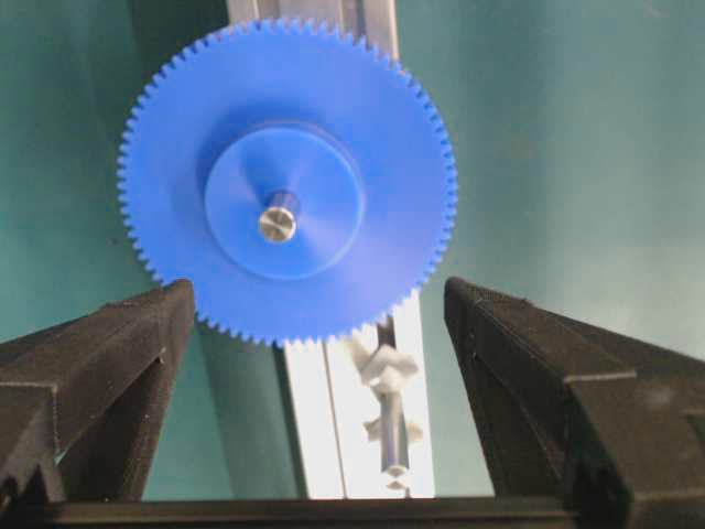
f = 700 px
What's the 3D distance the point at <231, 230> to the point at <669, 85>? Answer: 7.3 inches
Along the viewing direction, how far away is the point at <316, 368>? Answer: 12.1 inches
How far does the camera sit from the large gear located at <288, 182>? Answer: 9.4 inches
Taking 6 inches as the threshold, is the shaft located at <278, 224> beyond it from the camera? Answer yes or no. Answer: Yes
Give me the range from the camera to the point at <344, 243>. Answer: 9.8 inches
